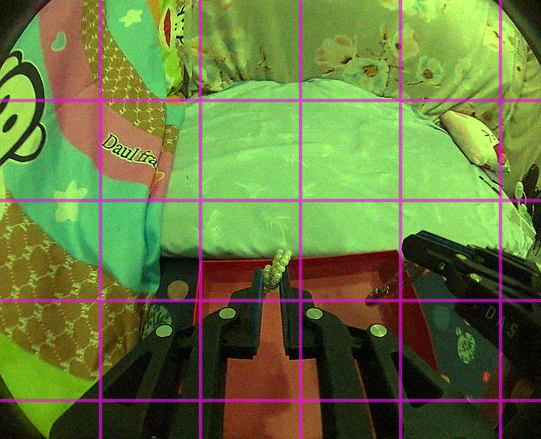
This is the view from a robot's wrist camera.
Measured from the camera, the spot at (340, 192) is 12.6 in away.
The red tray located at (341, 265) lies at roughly 9.5 in from the camera.
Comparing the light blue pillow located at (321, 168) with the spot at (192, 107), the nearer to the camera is the light blue pillow located at (321, 168).
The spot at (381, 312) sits 8.7 in from the camera.
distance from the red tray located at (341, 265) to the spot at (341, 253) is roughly 0.6 in
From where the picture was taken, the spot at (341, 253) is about 9.5 in away.
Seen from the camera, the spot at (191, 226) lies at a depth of 10.1 in.
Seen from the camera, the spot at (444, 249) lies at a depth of 3.7 in.
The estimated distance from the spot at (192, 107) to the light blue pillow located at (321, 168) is 18.5 in.
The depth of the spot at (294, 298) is 3.5 in.
